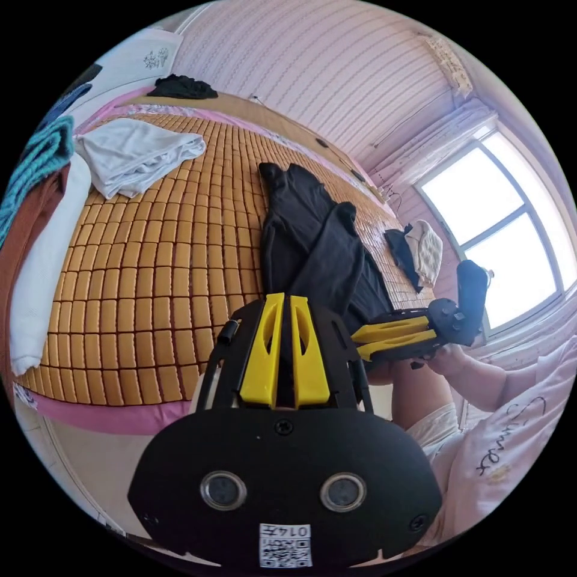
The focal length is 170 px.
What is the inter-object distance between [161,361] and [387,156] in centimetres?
253.0

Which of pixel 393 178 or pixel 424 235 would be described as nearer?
pixel 424 235

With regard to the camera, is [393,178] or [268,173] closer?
[268,173]

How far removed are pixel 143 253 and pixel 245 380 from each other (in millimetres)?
199

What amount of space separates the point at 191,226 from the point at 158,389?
8.01 inches

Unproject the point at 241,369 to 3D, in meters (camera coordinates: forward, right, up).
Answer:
(0.068, -0.022, -0.033)

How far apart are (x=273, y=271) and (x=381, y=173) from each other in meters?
2.213

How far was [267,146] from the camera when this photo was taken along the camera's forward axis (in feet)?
1.479

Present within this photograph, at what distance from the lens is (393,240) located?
679 mm

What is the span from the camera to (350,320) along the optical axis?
0.306 metres

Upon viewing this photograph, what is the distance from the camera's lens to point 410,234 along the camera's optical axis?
0.627 meters

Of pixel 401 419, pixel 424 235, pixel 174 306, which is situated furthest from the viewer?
pixel 424 235

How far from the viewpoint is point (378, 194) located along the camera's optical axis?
106.9cm

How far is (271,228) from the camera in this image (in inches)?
9.95

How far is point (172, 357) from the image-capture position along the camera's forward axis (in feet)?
0.452

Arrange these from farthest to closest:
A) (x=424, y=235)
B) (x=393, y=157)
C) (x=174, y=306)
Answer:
1. (x=393, y=157)
2. (x=424, y=235)
3. (x=174, y=306)

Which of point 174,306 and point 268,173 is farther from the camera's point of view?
point 268,173

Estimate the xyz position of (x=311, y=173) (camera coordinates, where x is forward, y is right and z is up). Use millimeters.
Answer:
(439, 59, 369)

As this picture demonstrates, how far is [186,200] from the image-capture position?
0.684 ft

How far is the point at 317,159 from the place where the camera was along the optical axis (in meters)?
0.668

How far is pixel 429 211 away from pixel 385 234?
129.8cm

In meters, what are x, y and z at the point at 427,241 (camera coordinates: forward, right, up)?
(0.608, 0.623, 0.240)

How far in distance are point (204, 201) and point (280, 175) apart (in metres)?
0.180
